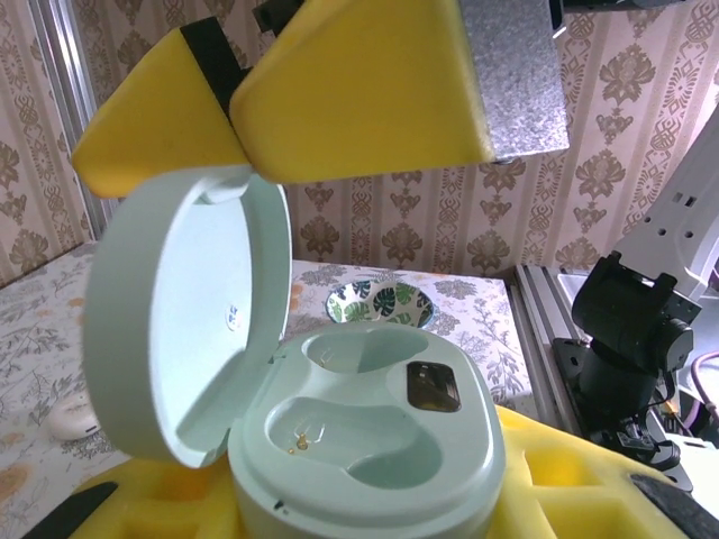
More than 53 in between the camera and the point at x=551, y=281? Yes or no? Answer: No
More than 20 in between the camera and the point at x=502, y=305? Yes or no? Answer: Yes
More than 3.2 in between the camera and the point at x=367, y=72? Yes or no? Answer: No
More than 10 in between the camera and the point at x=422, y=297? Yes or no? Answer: Yes
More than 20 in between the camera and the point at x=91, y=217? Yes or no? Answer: Yes
